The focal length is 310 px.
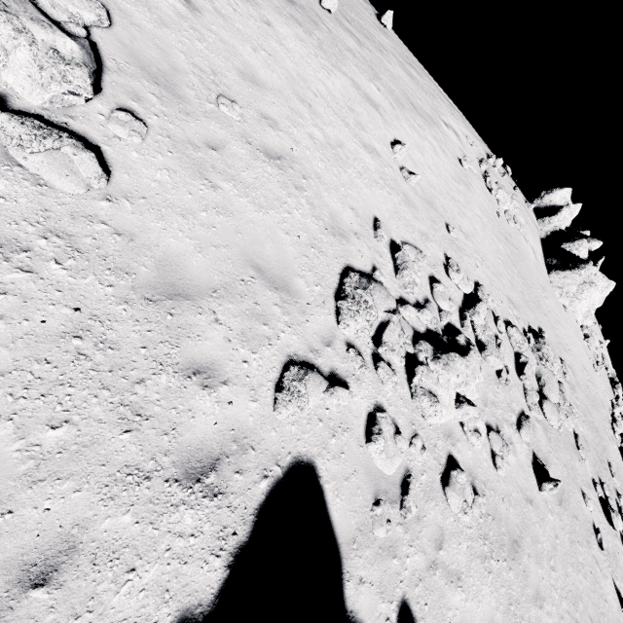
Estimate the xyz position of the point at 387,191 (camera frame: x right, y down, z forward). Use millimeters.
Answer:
(2371, -3730, 9664)

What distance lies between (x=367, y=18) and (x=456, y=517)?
20.4 m

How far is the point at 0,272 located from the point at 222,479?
320 centimetres

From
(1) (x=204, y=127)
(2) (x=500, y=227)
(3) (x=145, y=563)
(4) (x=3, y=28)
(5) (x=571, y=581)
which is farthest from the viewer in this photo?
(2) (x=500, y=227)

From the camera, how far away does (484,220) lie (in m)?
14.9

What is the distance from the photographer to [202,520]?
11.2 feet

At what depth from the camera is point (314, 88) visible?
9188 mm

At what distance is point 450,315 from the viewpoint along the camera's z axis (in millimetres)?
8953

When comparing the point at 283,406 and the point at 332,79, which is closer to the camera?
the point at 283,406

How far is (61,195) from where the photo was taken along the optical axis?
3762 millimetres

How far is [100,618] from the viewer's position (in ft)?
8.75

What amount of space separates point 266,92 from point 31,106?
5.11 metres

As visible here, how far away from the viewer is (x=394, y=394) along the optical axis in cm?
634

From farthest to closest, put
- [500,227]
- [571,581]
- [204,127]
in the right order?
[500,227] > [571,581] > [204,127]

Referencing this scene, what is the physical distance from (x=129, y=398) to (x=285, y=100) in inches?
312

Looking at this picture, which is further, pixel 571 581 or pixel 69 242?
pixel 571 581

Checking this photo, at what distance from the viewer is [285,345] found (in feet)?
16.5

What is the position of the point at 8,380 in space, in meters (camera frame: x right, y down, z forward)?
(-2.77, 0.63, 2.84)

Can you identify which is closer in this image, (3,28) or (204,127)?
(3,28)

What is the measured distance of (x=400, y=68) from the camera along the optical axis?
50.2 ft

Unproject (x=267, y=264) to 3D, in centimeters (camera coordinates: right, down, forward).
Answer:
(-77, -82, 544)

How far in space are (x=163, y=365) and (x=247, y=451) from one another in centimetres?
152

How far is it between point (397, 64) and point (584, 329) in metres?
21.0
